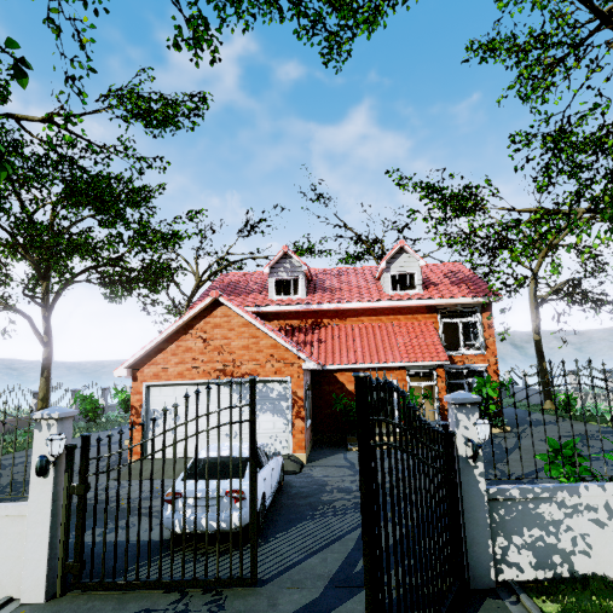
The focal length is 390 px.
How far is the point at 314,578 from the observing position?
5.67 metres

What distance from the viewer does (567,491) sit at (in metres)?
5.36

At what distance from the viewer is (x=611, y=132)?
15.8 metres

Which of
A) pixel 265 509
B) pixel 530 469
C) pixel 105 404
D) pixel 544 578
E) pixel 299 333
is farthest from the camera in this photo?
pixel 105 404

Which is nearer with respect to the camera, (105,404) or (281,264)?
(281,264)

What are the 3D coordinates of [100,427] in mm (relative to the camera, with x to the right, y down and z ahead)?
(-12880, 7678, 25091)

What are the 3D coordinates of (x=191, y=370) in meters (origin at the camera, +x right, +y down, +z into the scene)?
(-3.97, 2.27, 13.75)

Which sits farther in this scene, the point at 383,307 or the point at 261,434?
the point at 383,307

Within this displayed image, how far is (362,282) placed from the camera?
71.2 ft

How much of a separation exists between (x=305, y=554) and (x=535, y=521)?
363 centimetres

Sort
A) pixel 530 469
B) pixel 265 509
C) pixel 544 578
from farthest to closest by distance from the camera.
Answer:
pixel 530 469, pixel 265 509, pixel 544 578

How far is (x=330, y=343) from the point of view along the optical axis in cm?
1819

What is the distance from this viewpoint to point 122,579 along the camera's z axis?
5.68m

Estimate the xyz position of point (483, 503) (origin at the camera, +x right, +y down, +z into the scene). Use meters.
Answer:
(2.52, 2.81, 5.34)

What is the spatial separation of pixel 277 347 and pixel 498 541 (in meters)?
9.28

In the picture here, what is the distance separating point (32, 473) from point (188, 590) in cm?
284

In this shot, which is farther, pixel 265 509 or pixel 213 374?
pixel 213 374

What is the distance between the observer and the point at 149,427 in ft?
44.8

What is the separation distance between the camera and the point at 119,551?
7.00 metres

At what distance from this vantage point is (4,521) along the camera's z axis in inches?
233

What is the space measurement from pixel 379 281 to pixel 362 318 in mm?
3244

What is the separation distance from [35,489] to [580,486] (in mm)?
7894

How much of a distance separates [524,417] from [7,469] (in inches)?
958
